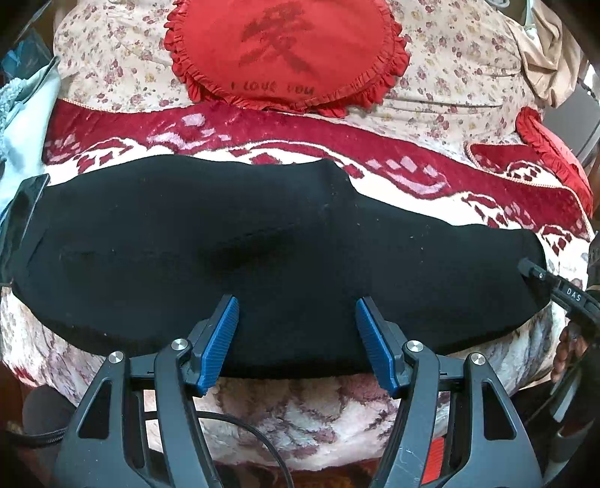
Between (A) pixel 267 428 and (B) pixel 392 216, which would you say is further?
(B) pixel 392 216

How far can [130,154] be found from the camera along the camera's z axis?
189 mm

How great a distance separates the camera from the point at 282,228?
135 millimetres

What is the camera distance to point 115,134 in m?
0.219

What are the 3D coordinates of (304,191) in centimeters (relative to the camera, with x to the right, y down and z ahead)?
(0.5, -3.6, 15.0)

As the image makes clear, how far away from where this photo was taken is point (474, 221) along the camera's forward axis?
0.706 feet

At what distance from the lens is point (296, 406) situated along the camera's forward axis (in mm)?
122

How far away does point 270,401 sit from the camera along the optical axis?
0.120 meters

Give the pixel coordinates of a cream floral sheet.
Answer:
(443, 56)

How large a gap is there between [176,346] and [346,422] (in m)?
0.127

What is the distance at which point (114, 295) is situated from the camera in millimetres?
108

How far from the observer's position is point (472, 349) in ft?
0.449

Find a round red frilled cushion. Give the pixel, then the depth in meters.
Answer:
(289, 53), 0.259 meters

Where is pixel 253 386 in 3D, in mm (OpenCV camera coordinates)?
(-27, 85, 121)

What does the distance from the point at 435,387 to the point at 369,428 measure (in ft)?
0.381

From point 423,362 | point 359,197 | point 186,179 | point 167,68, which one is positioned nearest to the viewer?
point 423,362

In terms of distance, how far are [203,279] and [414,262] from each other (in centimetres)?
13.3

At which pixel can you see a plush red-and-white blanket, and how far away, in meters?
[431, 176], 0.240 meters

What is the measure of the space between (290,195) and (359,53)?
12.73 inches

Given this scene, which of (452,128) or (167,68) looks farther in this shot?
(452,128)
